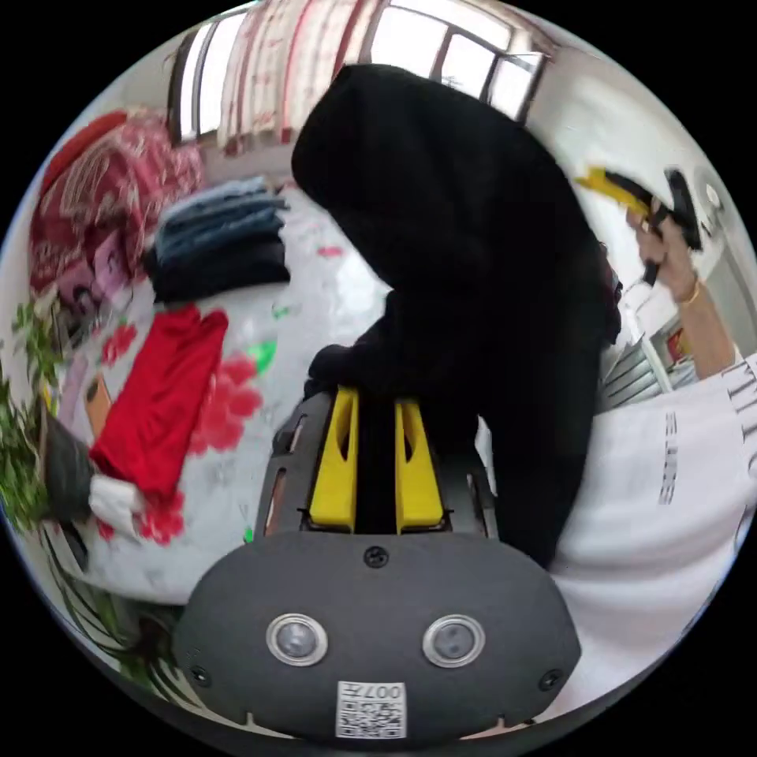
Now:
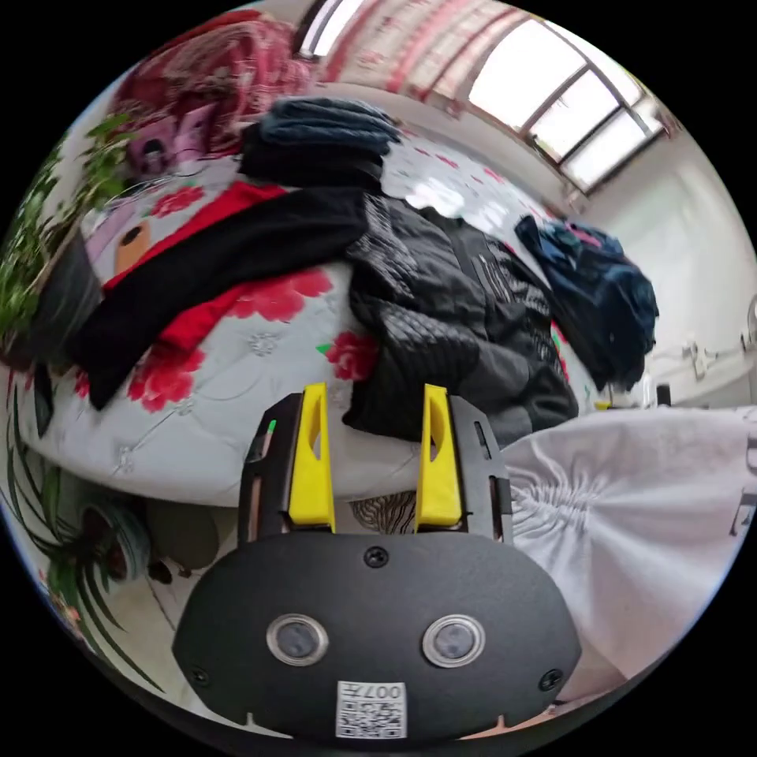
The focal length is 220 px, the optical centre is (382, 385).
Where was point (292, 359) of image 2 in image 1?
[249, 481]
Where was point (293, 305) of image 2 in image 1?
[238, 429]
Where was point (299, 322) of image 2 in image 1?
[246, 444]
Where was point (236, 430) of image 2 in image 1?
[227, 550]
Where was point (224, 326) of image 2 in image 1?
[190, 465]
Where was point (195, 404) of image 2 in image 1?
[192, 536]
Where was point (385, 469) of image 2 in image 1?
hidden
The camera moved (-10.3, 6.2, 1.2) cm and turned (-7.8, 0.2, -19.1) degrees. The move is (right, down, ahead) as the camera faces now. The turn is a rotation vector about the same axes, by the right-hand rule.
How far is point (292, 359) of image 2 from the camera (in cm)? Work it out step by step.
Match in image 1: (249, 481)
Lens distortion: too large to triangulate
Estimated depth: about 25.6 cm
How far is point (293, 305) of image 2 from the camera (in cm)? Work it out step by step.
Match in image 1: (238, 429)
Lens distortion: too large to triangulate
Estimated depth: about 27.7 cm
